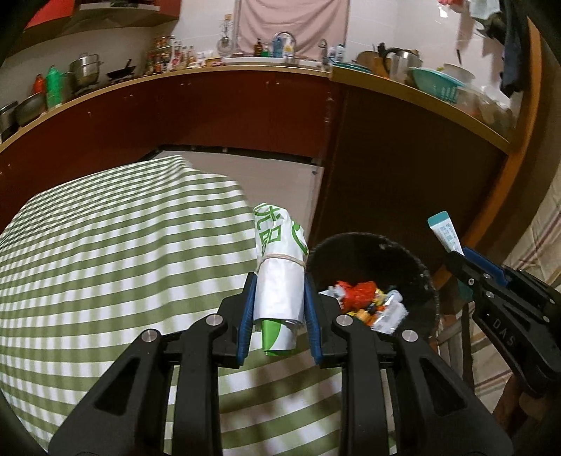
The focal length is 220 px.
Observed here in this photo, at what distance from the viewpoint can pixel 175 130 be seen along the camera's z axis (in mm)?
1601

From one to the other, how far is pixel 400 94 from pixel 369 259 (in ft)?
1.170

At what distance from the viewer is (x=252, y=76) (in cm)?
125.1

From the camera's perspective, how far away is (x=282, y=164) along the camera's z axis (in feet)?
5.422

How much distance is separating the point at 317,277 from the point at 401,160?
0.382 m

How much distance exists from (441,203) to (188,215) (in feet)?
2.121

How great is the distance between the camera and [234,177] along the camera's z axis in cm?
145.0

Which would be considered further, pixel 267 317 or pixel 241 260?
pixel 241 260

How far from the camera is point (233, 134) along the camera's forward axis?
1.588 m

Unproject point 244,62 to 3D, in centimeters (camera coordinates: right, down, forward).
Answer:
(-34.2, -151.9, 154.9)

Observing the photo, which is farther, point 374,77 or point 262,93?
point 262,93

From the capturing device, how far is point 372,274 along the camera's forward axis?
0.354m

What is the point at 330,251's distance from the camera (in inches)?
12.83

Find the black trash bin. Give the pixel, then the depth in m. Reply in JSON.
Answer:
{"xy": [426, 276], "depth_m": 0.281}

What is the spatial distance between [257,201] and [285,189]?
8.62 inches

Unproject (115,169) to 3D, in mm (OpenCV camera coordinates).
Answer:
(-371, -128, 365)

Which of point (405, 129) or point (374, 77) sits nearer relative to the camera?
point (374, 77)

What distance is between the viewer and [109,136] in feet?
3.409
